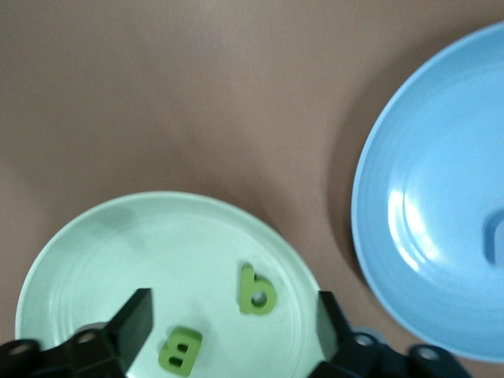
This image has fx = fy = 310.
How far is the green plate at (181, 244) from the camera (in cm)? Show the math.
Physical span ~ 17.7 cm
Edge pixels: (24, 285), (316, 285)
Span in pixels = 316 - 24 = 292 px
Depth = focal length * physical span / span in pixels = 310 * 17.7 / 292 = 18.8 cm
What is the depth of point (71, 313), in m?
0.202
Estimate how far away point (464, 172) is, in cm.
18.6
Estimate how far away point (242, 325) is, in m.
0.205
